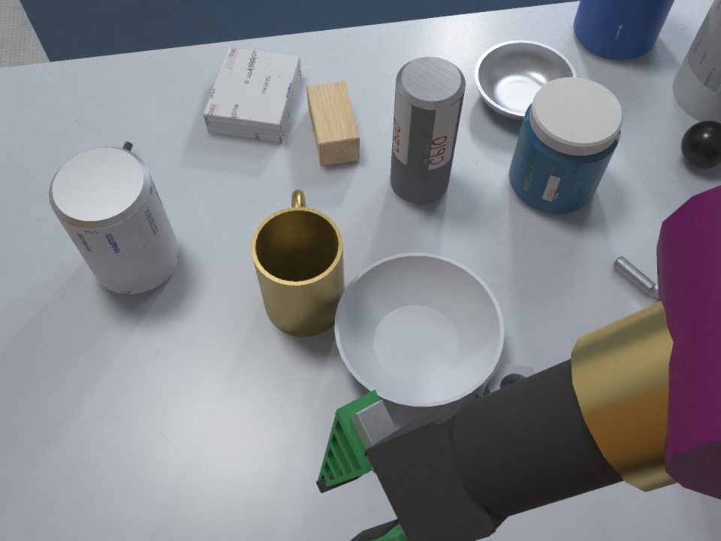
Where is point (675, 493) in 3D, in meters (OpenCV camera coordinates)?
(0.230, 0.163, 0.550)

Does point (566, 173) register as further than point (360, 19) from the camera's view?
No

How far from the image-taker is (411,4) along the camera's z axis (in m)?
1.212

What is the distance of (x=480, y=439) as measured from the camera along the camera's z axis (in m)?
0.325

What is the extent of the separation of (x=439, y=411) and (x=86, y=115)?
1.683ft

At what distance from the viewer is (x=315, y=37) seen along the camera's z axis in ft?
2.542

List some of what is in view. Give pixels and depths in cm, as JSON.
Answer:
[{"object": "block", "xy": [333, 123], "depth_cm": 67.7}, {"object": "jar", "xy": [565, 144], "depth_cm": 58.7}]

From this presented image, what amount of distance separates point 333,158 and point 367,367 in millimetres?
207

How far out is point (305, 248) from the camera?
61.2cm

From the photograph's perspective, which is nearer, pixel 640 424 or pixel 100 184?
pixel 640 424

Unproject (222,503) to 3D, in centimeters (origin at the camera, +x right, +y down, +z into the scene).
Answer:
(-10.0, 16.9, 54.6)

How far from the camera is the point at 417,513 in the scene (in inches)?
13.86

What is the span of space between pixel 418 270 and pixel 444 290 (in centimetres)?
2.7

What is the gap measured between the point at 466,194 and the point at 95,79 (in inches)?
15.15

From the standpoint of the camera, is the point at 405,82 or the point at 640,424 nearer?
the point at 640,424

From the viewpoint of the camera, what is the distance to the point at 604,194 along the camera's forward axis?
2.227ft

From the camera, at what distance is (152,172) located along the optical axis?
0.691m

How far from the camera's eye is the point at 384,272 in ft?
1.992
